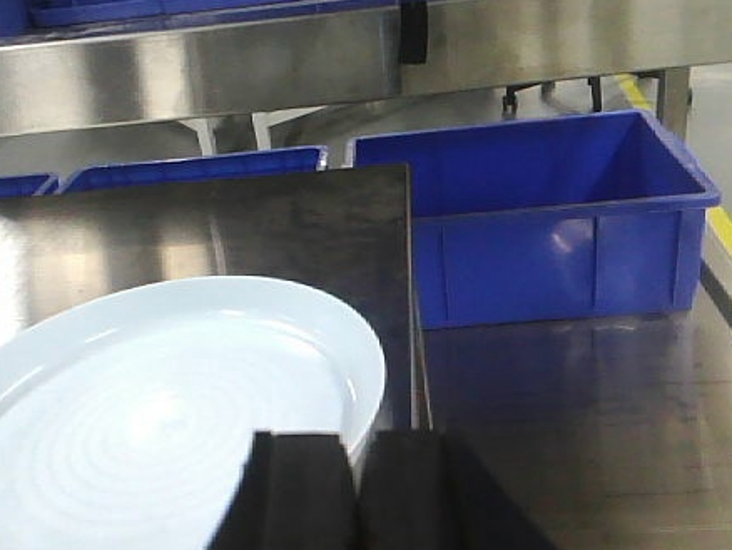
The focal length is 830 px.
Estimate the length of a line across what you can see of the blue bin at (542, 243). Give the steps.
Real size ~ 29.6 cm
Endpoints: (531, 121), (550, 318)
Apparent size = sqrt((550 - 531)**2 + (318 - 121)**2) = 198 px
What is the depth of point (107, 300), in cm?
38.8
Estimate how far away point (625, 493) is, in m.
0.844
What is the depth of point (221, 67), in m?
0.546
